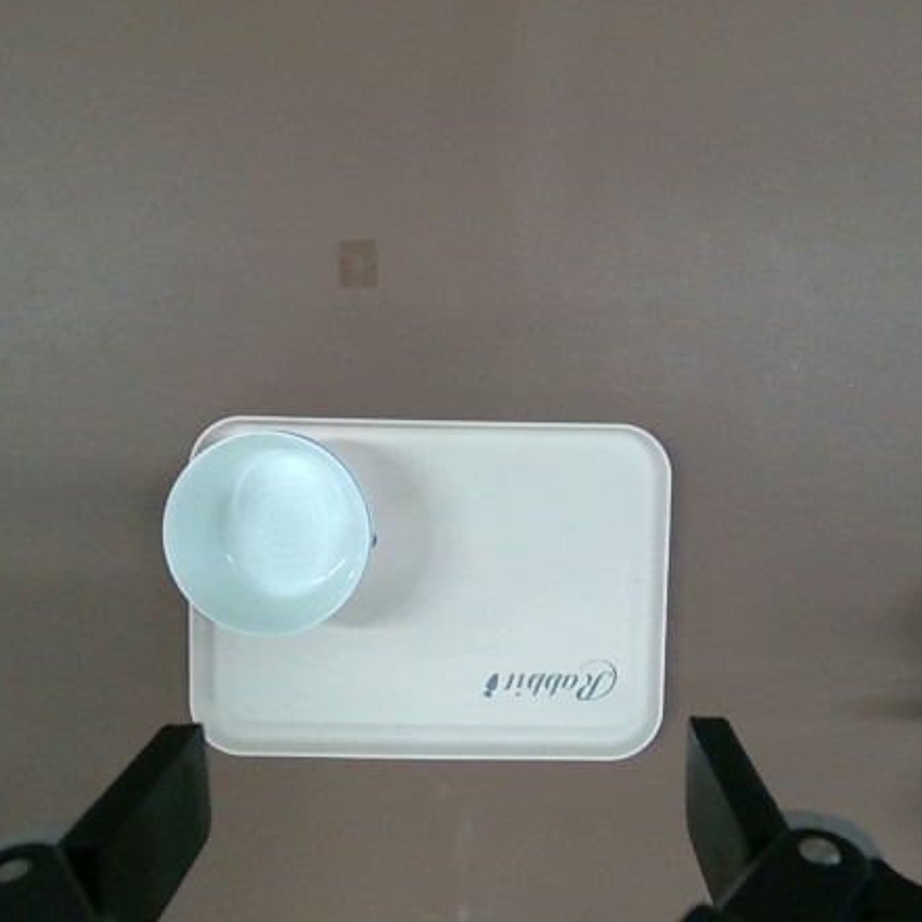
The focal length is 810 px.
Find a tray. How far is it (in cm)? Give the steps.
Position in the image: (502, 628)
Edge pixels: (427, 758), (432, 423)
Apparent span = sqrt((432 - 427)**2 + (758 - 423)**2) = 335 px
Real span ~ 22.0 cm
Distance from the camera = focal length * real span / apparent span = 810 * 22.0 / 335 = 53.2 cm
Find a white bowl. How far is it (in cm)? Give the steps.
Position in the image: (266, 525)
Edge pixels: (164, 533), (373, 533)
Apparent span = 373 - 164 = 209 px
Real span ~ 11.8 cm
Distance from the camera = focal length * real span / apparent span = 810 * 11.8 / 209 = 45.7 cm
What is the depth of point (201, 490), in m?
0.48
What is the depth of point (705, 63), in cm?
51.0
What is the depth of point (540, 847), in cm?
53.8
